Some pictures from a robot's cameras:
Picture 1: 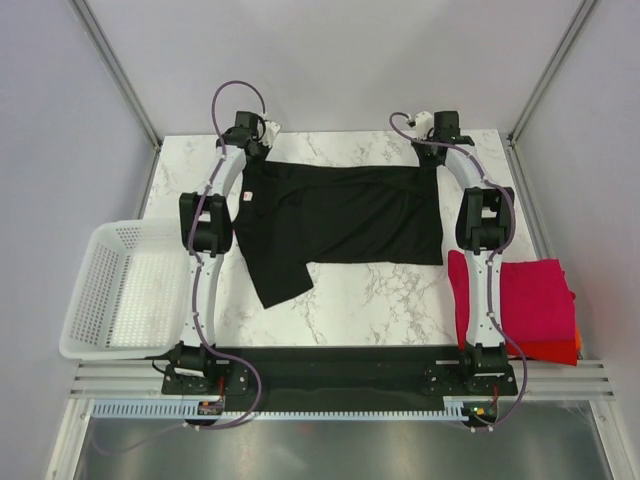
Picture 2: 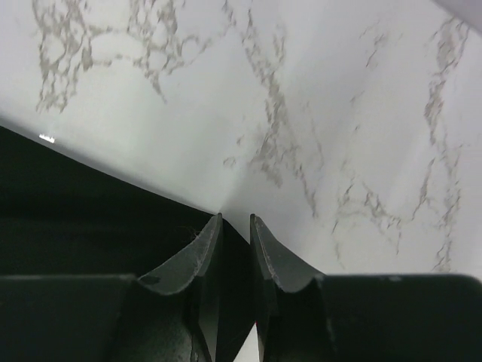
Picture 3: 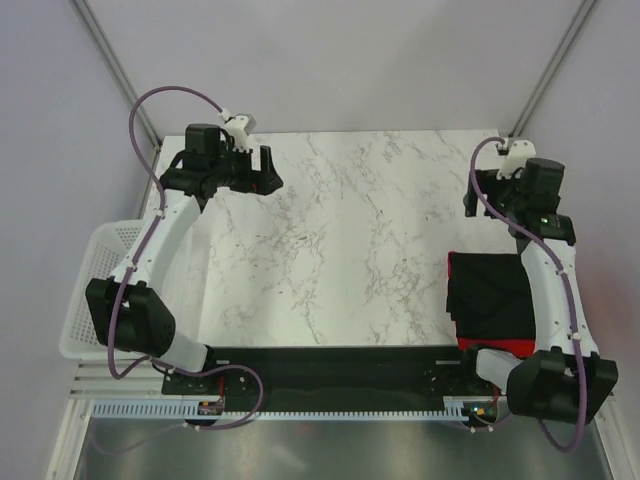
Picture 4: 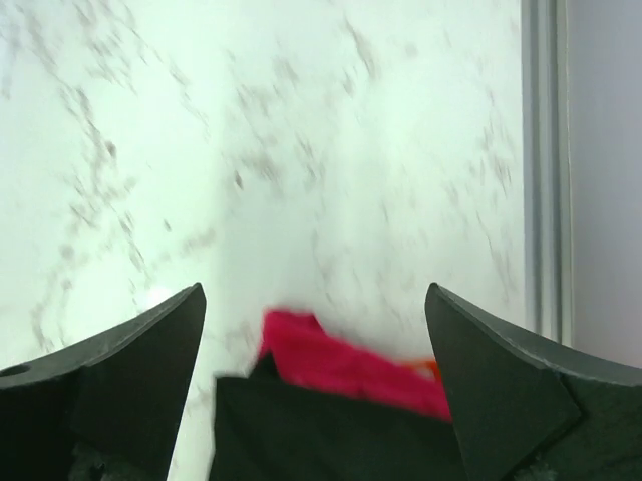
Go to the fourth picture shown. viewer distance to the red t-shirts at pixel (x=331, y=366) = 310 millimeters
